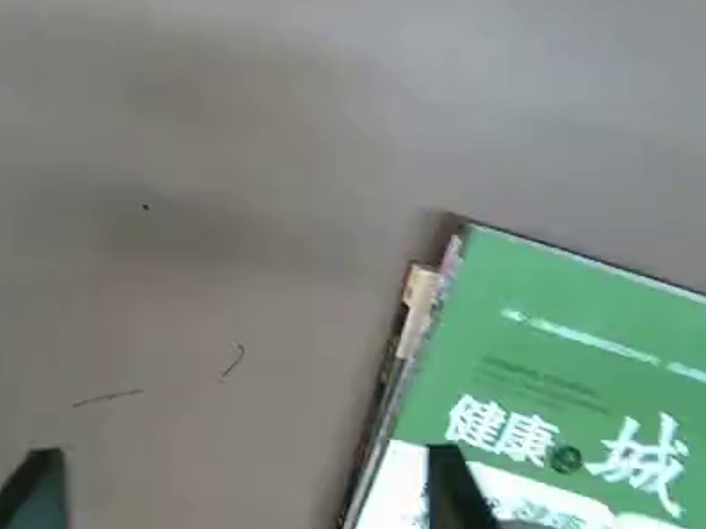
the book at <614, 403> approach-axis distance ahead of gripper	6.6 inches
lateral correction for the book at <614, 403>	right
